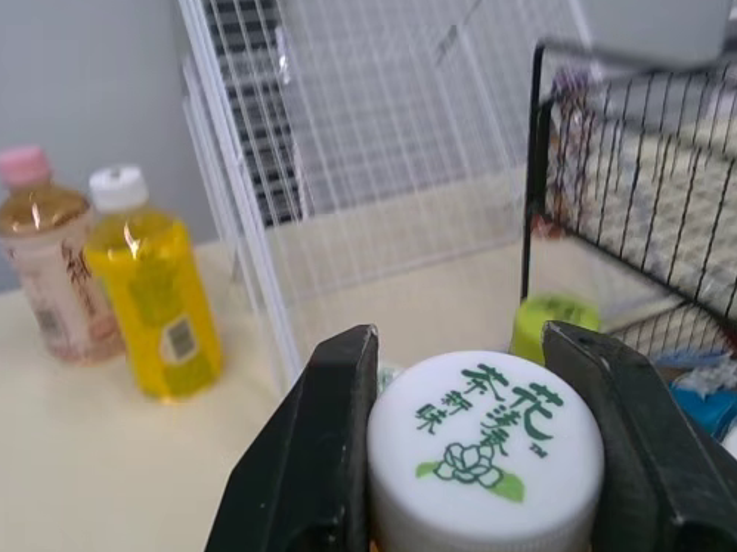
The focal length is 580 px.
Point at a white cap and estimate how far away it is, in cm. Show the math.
Pixel: (486, 450)
Opposite edges: (371, 487), (600, 487)
Size in pixels = 600 − 371 = 229 px
Real size ≈ 2.7 cm
Depth = focal length × real size ÷ size in pixels = 580 × 2.7 ÷ 229 = 6.8 cm
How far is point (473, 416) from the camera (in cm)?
7.4
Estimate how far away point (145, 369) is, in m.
0.38
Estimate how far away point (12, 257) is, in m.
0.38
